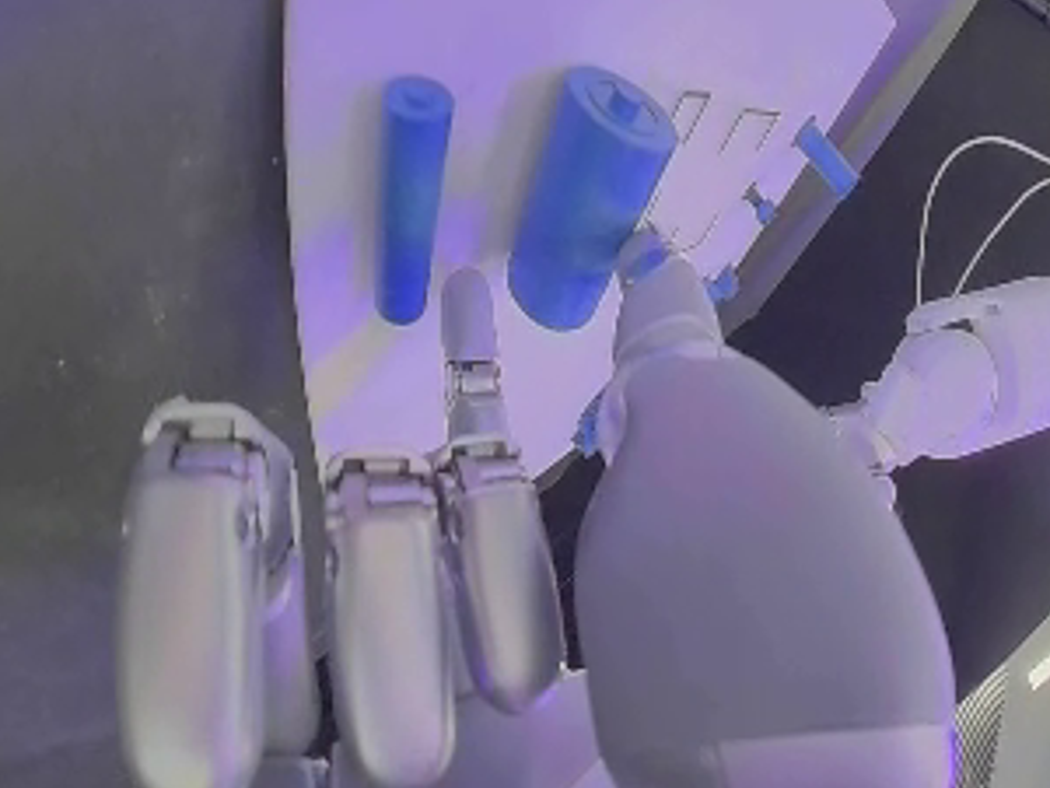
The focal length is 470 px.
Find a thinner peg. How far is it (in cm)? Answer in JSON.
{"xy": [411, 190], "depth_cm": 8.8}
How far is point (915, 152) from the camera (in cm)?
58.2
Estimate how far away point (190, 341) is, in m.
0.090
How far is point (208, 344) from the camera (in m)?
0.095
